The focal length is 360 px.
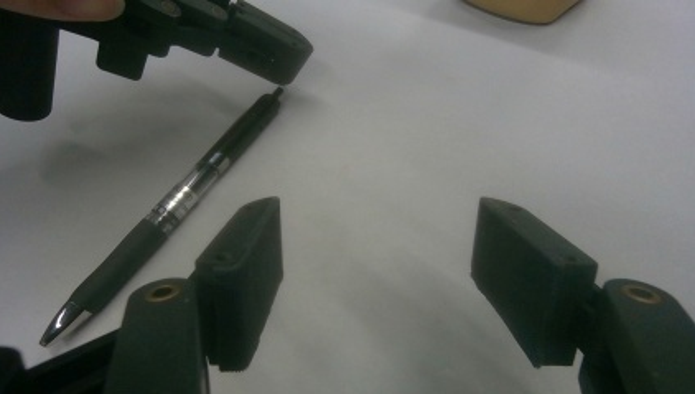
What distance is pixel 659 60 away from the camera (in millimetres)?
177

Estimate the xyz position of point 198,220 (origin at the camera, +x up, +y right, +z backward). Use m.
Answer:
(-0.010, -0.066, -0.157)

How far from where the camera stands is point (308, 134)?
0.588 feet

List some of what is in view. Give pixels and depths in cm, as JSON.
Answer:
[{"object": "pen", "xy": [172, 205], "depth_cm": 15.2}]

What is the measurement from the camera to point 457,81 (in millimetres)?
187

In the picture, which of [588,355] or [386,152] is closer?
[588,355]

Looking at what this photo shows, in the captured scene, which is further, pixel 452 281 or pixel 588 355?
pixel 452 281

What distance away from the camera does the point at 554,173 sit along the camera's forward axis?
14.6 cm

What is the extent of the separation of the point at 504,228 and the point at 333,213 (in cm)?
7.9

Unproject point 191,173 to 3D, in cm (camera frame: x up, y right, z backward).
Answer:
(1.0, -7.0, -16.2)

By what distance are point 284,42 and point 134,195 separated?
4.03 inches

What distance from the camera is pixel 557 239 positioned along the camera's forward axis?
0.07 m

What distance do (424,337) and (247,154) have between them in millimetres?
117

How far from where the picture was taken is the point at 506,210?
0.291 ft

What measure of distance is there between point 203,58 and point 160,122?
6.0 cm

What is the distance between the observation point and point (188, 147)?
0.19 metres

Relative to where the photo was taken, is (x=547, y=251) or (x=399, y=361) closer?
(x=547, y=251)

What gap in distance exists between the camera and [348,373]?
0.372 feet
